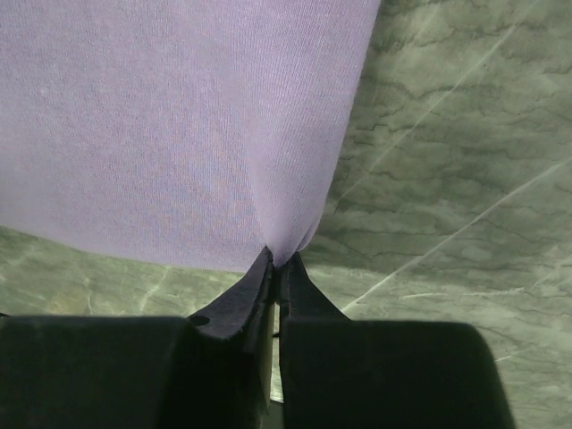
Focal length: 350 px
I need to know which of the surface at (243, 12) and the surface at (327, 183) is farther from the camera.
surface at (327, 183)
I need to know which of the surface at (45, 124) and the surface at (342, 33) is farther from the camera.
surface at (45, 124)
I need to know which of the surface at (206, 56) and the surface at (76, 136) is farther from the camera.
surface at (76, 136)
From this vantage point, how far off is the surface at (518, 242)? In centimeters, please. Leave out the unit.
12.0
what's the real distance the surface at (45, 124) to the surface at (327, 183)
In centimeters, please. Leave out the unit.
10.6
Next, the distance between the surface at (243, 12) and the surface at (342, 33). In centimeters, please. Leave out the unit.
2.6
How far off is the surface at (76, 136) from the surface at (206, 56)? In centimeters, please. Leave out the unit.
6.5
